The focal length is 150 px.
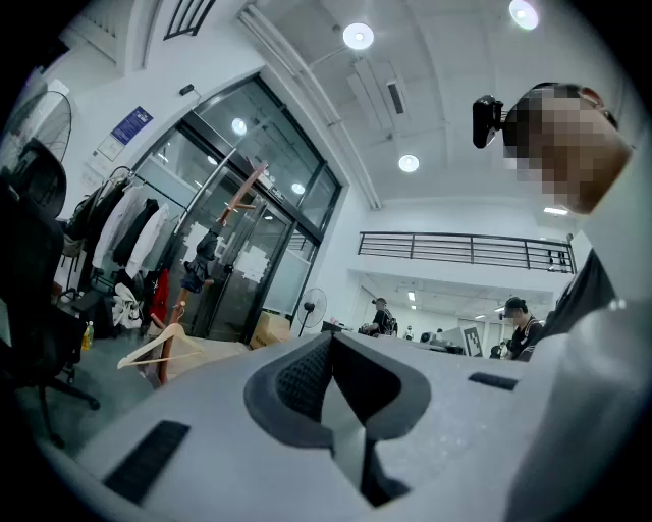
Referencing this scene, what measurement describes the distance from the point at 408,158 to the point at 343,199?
76.08 inches

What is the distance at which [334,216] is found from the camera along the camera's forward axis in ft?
12.522

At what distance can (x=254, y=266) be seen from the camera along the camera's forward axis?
2.295 meters

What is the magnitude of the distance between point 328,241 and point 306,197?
1.112 m

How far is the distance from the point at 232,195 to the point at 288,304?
227.5cm

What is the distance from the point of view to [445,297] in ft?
14.825

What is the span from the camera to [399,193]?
450.3 centimetres

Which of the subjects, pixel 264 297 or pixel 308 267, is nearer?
pixel 264 297

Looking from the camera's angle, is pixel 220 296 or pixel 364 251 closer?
pixel 220 296

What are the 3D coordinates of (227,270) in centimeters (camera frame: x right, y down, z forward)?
(-140.7, 15.8, 195.3)

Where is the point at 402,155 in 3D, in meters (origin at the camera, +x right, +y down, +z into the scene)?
(2.010, -2.768, 3.384)

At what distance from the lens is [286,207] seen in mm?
2668

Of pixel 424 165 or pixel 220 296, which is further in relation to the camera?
pixel 424 165

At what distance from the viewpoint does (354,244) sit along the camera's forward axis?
4.443m

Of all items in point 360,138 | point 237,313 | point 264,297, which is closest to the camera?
point 237,313

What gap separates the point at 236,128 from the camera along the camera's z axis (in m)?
1.809

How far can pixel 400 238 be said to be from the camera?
4004mm

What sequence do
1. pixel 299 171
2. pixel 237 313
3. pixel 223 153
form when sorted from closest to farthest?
pixel 223 153 → pixel 237 313 → pixel 299 171

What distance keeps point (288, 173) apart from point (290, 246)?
4.821 feet

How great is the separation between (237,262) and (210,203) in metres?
0.920

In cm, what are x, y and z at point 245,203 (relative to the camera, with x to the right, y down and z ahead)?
(-124.7, -85.4, 209.8)

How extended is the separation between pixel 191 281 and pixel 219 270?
5.943ft

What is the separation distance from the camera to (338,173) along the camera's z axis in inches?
147.57
